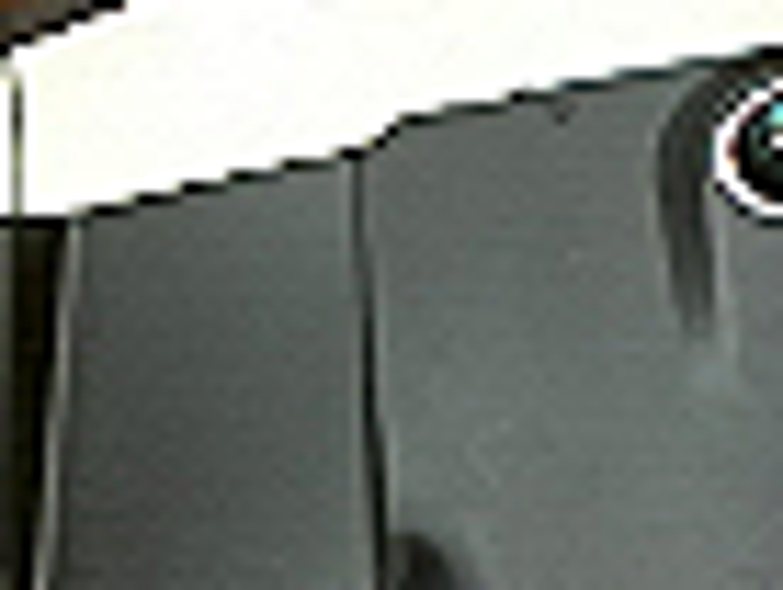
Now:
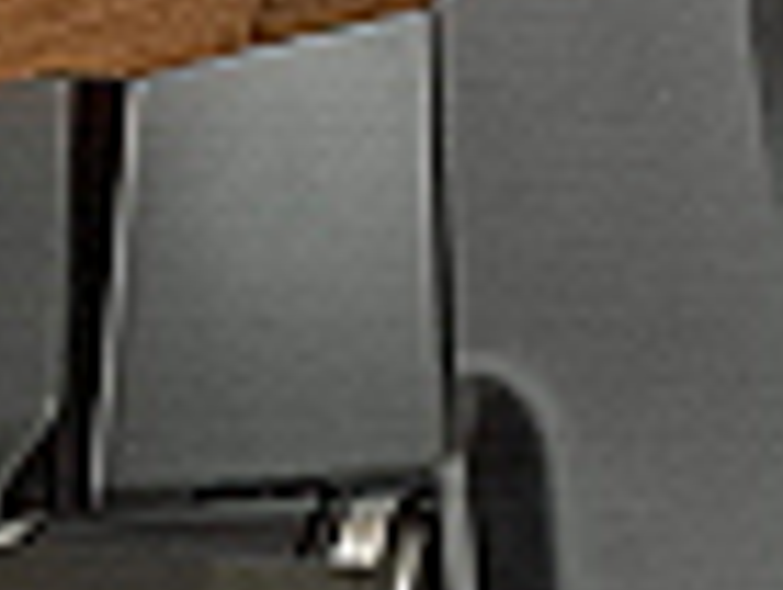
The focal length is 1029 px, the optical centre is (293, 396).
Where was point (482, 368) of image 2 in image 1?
[412, 526]
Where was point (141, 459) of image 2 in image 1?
out of view
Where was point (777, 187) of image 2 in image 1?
[687, 348]
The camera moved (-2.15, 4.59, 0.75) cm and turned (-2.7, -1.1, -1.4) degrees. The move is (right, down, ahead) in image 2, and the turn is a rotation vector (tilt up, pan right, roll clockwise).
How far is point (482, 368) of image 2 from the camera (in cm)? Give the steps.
In image 1: (412, 526)
Lens distortion: small
Corrected for the turn = (412, 526) rotated by (2.7, 1.1, 1.4) degrees = (429, 480)
Parallax in y = 480 - 368 = 112 px
Pixels from centre = 480 - 396 = 84 px
Depth = (focal length * move down - pixels from centre * move ahead) / parallax = (1029 * 4.59 - 84 * 0.75) / 112 = (4723.11 - 63) / 112 = 4660.11 / 112 = 41.6 cm
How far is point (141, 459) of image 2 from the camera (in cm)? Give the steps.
In image 1: out of view, so can't triangulate
Depth ~ 49.3 cm
